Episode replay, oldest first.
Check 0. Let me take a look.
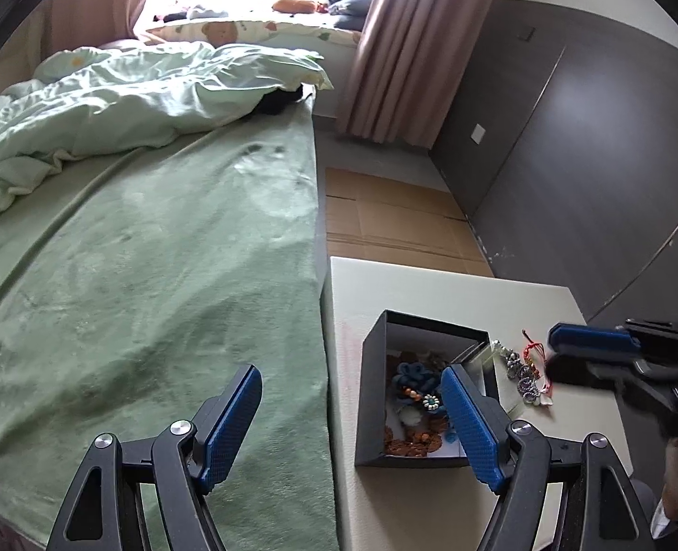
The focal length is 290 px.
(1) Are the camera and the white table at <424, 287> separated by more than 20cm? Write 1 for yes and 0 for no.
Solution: 1
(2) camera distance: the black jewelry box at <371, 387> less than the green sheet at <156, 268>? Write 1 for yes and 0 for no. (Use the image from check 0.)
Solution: 1
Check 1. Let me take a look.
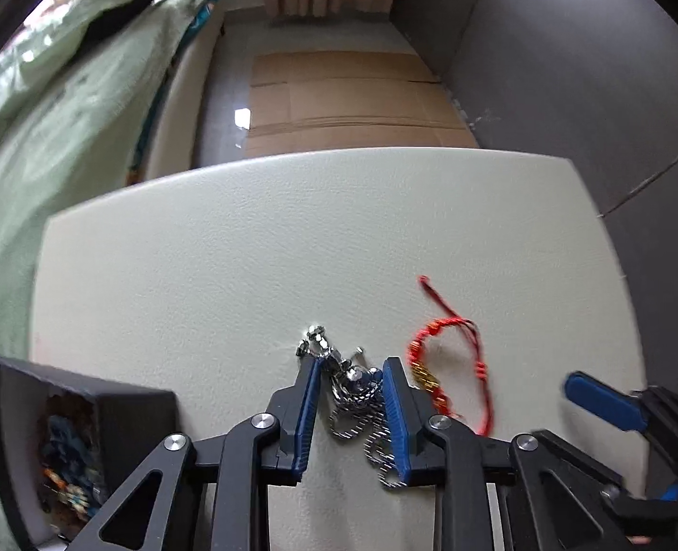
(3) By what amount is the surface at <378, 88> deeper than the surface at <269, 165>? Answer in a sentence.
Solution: With the surface at <269, 165> set to zero depth, the surface at <378, 88> sits at 68.6cm.
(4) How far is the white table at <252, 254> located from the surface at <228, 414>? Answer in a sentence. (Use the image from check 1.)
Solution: The vector from the white table at <252, 254> to the surface at <228, 414> has a length of 7.8cm.
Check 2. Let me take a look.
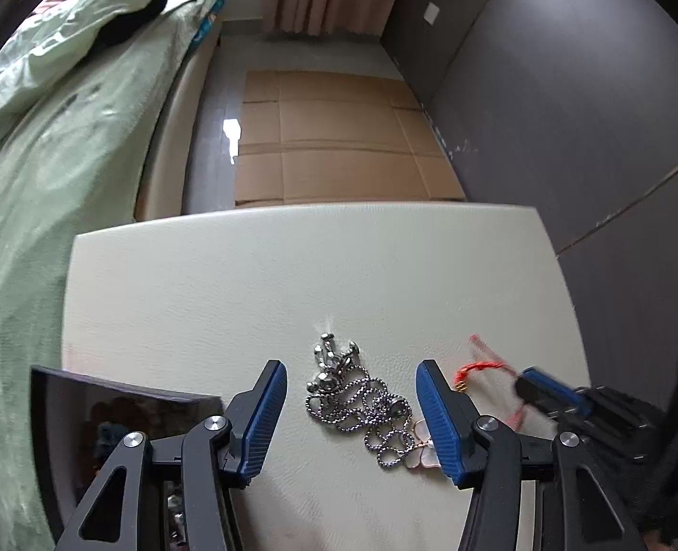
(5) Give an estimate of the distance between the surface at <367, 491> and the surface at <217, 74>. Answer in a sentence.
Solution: Taking depth into account, the surface at <367, 491> and the surface at <217, 74> are 132.1cm apart.
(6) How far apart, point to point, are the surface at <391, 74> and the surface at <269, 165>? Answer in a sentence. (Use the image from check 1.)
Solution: The actual distance between the surface at <391, 74> and the surface at <269, 165> is close to 102.1cm.
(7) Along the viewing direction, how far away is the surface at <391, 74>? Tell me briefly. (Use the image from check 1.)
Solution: Measured from the camera, the surface at <391, 74> is 88.8cm away.
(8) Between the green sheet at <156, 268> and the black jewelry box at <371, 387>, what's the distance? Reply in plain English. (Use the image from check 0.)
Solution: Straight-line distance, the green sheet at <156, 268> to the black jewelry box at <371, 387>: 24.5cm.
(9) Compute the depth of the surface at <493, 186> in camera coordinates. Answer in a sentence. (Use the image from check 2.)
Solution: The z-distance from the camera to the surface at <493, 186> is 73.1cm.
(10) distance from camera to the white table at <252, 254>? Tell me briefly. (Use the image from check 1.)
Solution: The white table at <252, 254> is at a depth of 14.2cm.
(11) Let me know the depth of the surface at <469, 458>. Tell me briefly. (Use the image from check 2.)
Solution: The surface at <469, 458> sits 5.9cm from the camera.
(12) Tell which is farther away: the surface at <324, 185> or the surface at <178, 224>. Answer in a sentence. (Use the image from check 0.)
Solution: Of the surface at <324, 185> and the surface at <178, 224>, the one with the larger depth is the surface at <324, 185>.
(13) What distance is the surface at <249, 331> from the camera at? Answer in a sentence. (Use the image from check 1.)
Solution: The distance between the lens and the surface at <249, 331> is 12.9cm.
